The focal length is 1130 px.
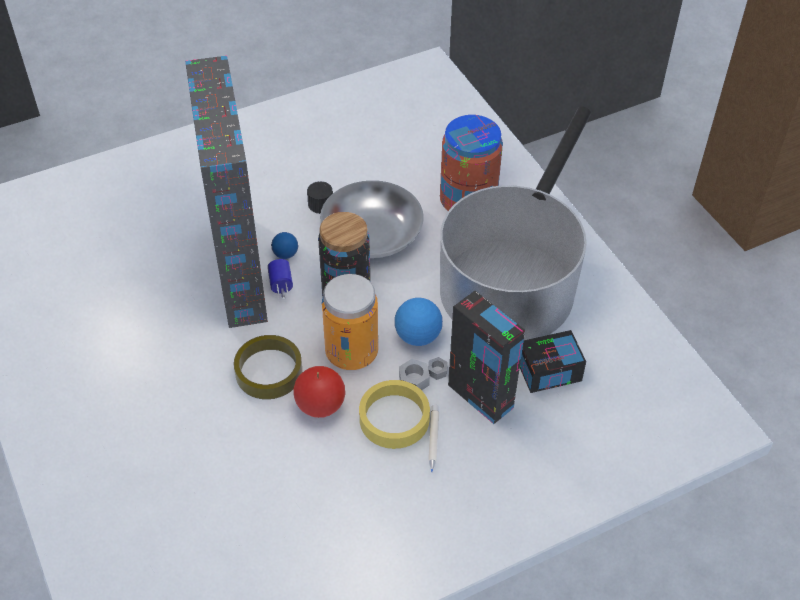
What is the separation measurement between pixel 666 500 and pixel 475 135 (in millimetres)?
582

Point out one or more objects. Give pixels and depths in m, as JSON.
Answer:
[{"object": "box", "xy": [485, 356], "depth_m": 1.410}]

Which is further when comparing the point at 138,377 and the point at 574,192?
the point at 574,192

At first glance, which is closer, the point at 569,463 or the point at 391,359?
the point at 569,463

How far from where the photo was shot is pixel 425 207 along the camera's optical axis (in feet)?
5.737

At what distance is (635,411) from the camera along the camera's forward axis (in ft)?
4.945

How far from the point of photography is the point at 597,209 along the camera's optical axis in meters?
2.974

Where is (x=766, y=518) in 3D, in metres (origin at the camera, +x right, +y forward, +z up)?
(0.773, 2.392, -0.461)

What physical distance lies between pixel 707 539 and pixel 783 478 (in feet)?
0.788

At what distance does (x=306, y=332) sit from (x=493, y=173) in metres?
0.365

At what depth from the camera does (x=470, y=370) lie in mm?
1460

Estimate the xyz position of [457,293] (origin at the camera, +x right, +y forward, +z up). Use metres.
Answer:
(0.079, 1.549, 0.009)

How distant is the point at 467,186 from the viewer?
1.676 m

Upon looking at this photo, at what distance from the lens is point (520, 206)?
164.1cm

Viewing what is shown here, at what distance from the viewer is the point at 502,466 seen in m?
1.452

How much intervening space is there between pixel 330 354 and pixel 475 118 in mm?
421

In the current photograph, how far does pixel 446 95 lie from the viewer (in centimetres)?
191.9

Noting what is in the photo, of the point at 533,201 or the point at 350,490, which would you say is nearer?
the point at 350,490
